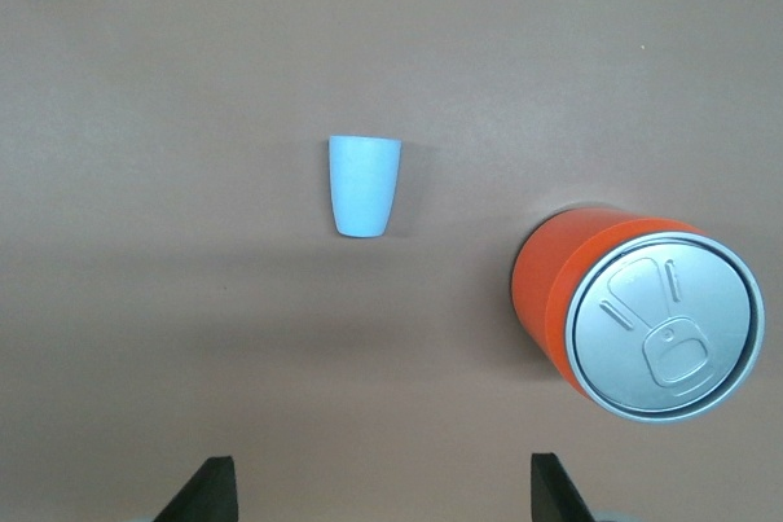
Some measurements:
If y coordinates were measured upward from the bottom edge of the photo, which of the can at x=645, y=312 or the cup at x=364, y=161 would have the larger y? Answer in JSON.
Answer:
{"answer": "the cup"}
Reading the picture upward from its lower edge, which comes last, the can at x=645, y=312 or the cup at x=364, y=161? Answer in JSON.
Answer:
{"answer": "the cup"}
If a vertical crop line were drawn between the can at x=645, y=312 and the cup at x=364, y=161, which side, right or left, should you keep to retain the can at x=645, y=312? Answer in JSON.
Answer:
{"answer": "right"}
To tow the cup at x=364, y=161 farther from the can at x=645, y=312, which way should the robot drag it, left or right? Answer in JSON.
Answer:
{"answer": "left"}
